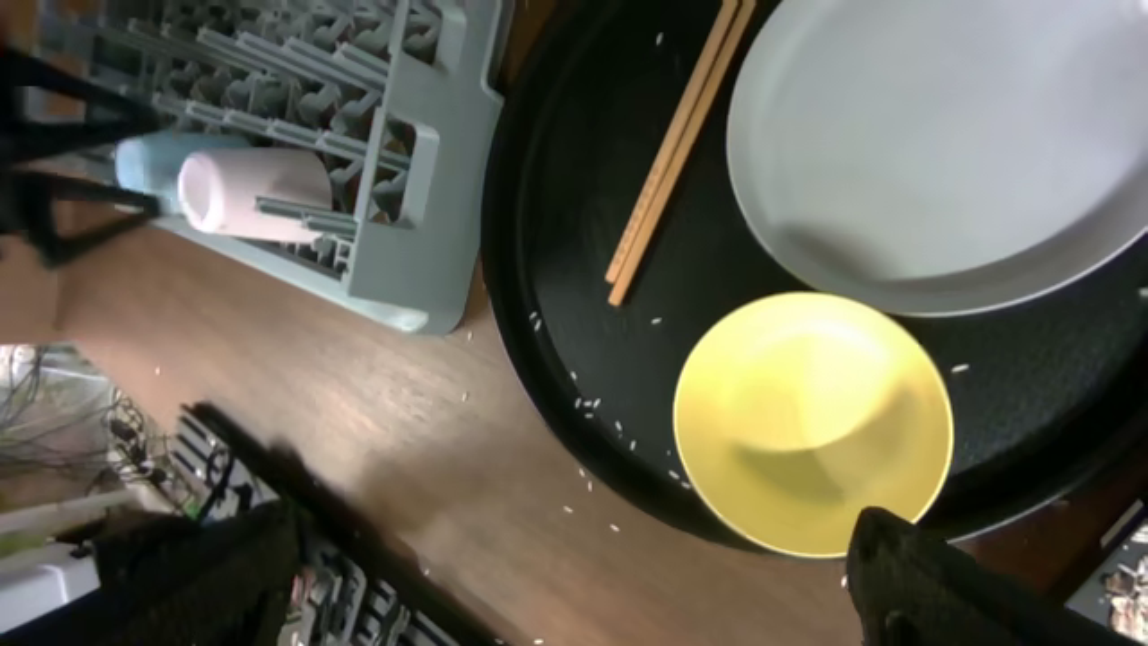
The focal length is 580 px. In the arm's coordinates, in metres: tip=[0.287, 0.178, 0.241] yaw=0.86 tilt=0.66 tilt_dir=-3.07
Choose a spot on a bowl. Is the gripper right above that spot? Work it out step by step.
Bowl: pixel (815, 422)
Going straight down, the gripper lands at: (791, 396)
Gap right in the picture: about 0.012 m
Gap up in the picture: about -0.014 m
Picture right, in the arm's axes = (cos(yaw), sin(yaw)) = (cos(0.86), sin(0.86)) = (0.652, 0.758)
Picture up, in the arm's axes = (-sin(yaw), cos(yaw)) = (-0.758, 0.652)
Move = gap right * picture right + gap up * picture up = 0.012 * (0.652, 0.758) + (-0.014) * (-0.758, 0.652) = (0.018, 0.000) m
Target = tip + move = (0.287, 0.178) + (0.018, 0.000) = (0.305, 0.178) m
Length of the move = sqrt(0.018^2 + 0.000^2) = 0.018 m
Lined up (within 0.02 m)? 0.018 < 0.02, so yes
